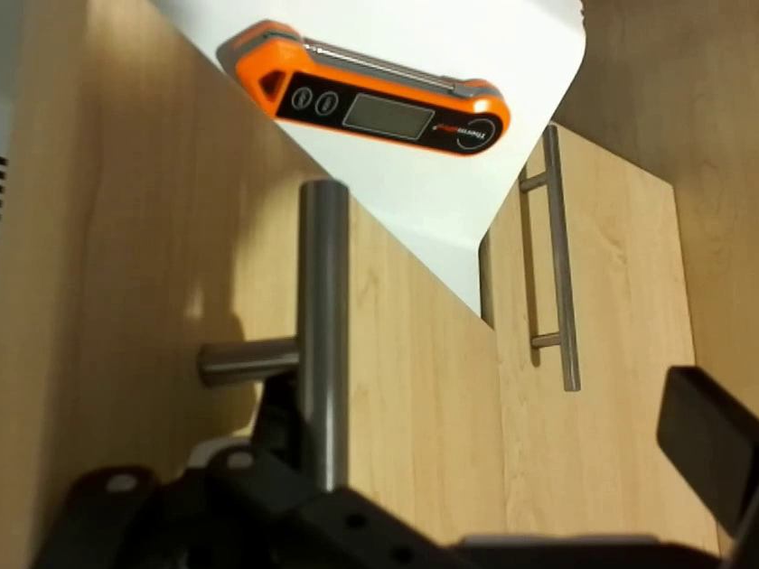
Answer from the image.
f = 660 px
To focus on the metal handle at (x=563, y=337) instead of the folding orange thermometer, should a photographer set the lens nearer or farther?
farther
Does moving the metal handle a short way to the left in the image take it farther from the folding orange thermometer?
no
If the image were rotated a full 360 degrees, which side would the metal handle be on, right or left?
right
